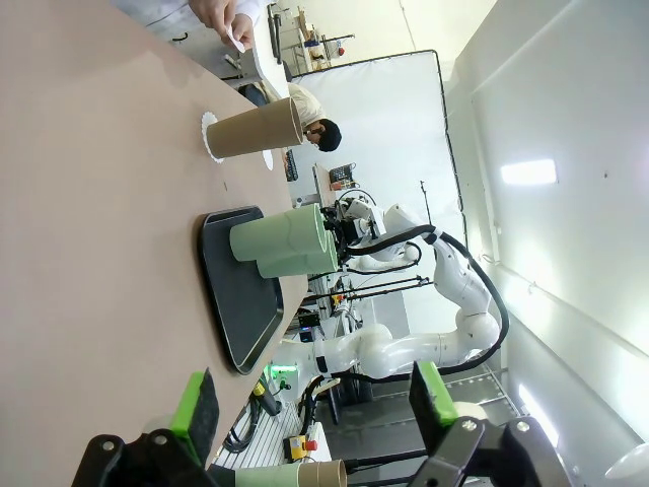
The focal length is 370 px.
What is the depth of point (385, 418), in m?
4.068
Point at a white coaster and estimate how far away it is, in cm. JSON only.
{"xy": [208, 119], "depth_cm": 61.8}
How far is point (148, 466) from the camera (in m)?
0.092
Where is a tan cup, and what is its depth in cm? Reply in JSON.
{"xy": [271, 126], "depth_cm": 57.5}
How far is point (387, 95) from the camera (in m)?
3.429
